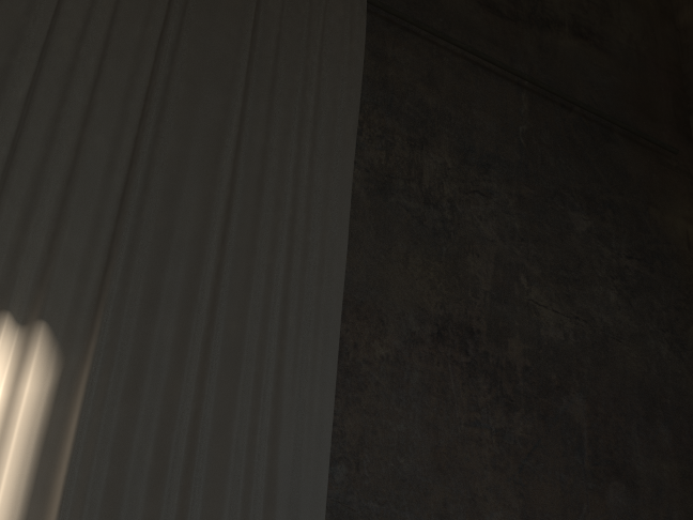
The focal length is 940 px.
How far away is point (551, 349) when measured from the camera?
7.65m

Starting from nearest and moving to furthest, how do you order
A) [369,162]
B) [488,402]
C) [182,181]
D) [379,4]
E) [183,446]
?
[183,446]
[182,181]
[488,402]
[369,162]
[379,4]

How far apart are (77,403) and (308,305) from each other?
1856mm

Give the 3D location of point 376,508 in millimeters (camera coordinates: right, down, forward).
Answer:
(207, 1608, 5992)

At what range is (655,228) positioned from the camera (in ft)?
30.3

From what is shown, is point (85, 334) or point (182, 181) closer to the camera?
point (85, 334)

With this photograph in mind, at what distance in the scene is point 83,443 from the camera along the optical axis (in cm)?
512

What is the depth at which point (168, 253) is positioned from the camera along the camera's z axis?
6.09m

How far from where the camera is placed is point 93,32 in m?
6.85

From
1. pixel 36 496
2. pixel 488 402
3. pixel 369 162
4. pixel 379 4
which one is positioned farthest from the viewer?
pixel 379 4

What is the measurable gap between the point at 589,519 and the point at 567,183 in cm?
332

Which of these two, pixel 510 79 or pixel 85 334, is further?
pixel 510 79

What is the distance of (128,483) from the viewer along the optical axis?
5066mm

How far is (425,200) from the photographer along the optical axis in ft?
25.8

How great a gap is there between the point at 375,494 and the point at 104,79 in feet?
11.0

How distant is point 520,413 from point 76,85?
3928 mm

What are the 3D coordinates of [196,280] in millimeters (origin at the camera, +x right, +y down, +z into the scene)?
(-966, 131, 6070)

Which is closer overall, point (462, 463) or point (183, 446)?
point (183, 446)

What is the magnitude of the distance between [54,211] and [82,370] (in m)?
1.13

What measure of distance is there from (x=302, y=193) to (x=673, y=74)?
574cm

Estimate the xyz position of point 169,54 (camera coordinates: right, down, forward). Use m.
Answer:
(-1.30, -1.48, 7.15)

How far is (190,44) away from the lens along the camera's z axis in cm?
728

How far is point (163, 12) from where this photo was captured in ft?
24.1
